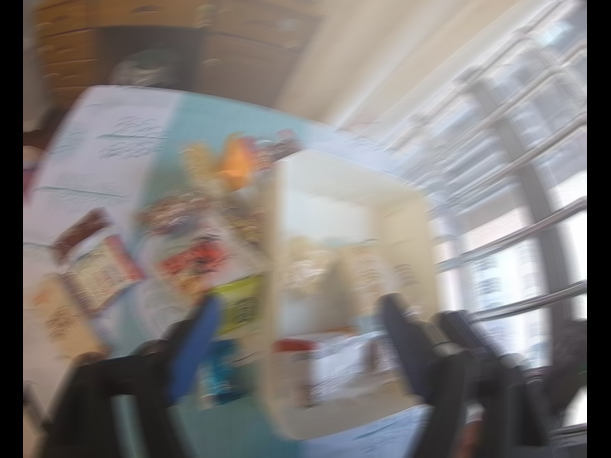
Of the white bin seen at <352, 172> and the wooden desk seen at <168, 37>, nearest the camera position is the white bin.
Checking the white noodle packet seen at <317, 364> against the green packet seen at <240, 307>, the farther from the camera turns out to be the green packet.
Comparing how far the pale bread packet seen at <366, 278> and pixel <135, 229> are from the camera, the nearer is pixel <135, 229>.
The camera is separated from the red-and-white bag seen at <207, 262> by 0.233 meters.
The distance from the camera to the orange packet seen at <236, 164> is 0.241 meters.
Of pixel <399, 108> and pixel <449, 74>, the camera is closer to pixel <449, 74>.
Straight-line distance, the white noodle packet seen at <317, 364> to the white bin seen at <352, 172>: 0.249 meters.
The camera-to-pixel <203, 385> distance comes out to 0.231 meters.
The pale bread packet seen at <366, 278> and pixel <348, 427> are 0.190 meters apart.
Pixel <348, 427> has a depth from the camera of 0.193 meters.
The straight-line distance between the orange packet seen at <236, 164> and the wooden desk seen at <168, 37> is 1.247 meters.
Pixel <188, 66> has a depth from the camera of 1.010 meters.
